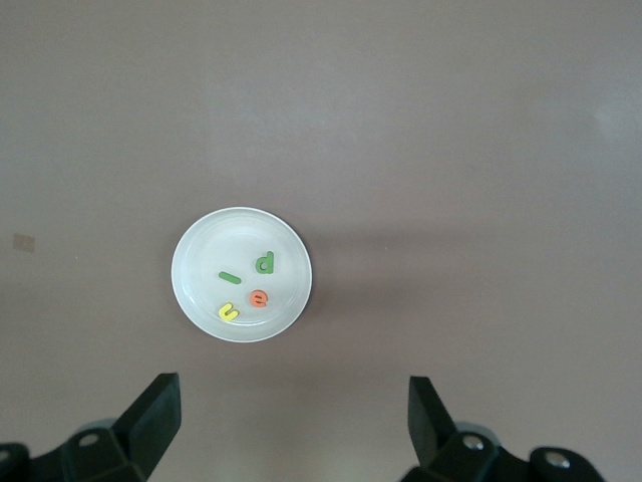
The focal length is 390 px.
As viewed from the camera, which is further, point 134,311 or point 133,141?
point 134,311

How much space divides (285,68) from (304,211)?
0.195 metres

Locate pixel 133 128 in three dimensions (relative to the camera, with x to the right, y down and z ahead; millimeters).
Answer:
(-263, -159, 534)

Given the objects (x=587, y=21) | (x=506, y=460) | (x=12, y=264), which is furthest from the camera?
(x=12, y=264)

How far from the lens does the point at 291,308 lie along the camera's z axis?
570 mm

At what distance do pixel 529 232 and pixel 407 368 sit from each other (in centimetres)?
27.5

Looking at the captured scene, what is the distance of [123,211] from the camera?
555mm

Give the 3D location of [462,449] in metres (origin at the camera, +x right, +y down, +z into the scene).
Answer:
(0.037, 0.055, 0.102)

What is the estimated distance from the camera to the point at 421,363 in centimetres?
60.5

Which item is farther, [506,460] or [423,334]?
[423,334]

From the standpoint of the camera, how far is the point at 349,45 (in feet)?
1.707

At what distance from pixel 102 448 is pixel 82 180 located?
1.788 feet

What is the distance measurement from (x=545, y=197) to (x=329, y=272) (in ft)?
1.094

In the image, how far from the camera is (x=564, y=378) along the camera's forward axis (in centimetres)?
61.4

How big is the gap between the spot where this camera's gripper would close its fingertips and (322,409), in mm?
499

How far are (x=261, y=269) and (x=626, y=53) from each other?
58.8 cm

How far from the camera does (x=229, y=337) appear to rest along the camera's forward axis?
571 mm

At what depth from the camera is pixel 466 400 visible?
618mm

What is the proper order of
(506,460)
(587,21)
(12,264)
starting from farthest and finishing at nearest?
(12,264) → (587,21) → (506,460)

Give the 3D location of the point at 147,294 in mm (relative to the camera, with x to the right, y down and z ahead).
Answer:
(-262, 78, 578)

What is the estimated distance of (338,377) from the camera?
0.608m

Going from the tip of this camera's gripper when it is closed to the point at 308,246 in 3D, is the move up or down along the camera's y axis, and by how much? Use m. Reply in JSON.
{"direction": "up", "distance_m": 0.054}

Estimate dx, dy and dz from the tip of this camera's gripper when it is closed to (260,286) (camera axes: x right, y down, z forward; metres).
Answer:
(-0.082, 0.005, 0.410)

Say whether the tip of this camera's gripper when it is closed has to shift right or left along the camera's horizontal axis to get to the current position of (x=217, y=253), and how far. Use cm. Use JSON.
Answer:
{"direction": "left", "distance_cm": 14.4}

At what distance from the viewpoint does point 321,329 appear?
59.3cm

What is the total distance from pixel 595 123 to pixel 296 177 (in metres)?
0.430

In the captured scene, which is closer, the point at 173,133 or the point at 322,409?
the point at 173,133
